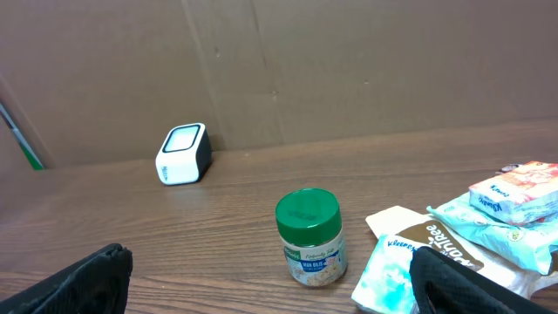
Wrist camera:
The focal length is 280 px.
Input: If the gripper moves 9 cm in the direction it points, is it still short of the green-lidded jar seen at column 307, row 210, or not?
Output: Yes.
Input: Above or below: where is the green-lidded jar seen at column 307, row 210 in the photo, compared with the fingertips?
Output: Above.
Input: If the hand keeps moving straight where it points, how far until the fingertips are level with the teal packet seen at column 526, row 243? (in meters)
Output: 0.099 m.
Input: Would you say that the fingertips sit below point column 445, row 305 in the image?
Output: No.
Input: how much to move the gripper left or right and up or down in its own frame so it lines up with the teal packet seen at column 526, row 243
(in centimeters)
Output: 19.3 cm to the right, then 8.1 cm down.
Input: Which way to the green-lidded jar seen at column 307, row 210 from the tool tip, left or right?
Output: Right.
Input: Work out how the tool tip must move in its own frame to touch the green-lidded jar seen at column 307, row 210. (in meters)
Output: 0.029 m to the right, then 0.094 m down, then 0.160 m forward.
